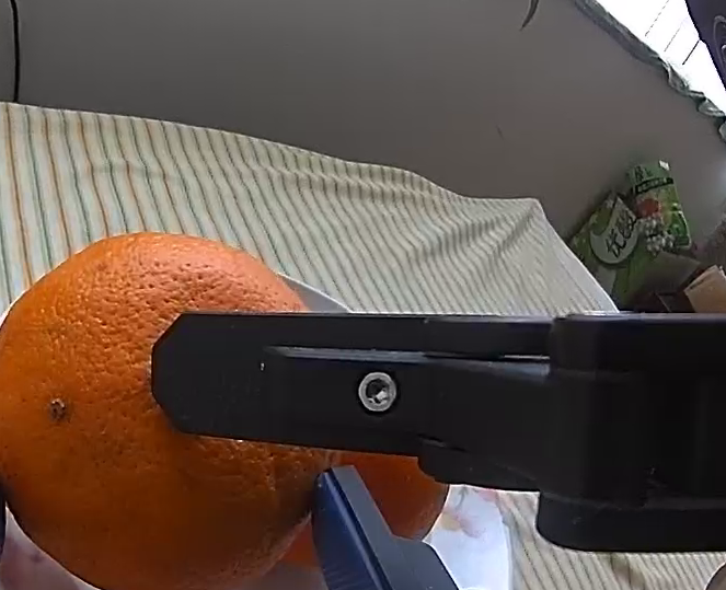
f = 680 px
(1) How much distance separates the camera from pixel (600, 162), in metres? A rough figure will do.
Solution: That's 0.85 m.
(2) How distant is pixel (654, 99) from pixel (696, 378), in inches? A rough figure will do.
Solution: Just about 34 in.
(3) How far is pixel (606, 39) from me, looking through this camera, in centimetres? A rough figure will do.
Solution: Depth: 69 cm.
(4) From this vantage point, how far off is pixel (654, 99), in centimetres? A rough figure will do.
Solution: The camera is 80 cm from pixel (654, 99).
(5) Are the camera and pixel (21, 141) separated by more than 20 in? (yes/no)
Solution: no
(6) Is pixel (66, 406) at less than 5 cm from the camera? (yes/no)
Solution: no
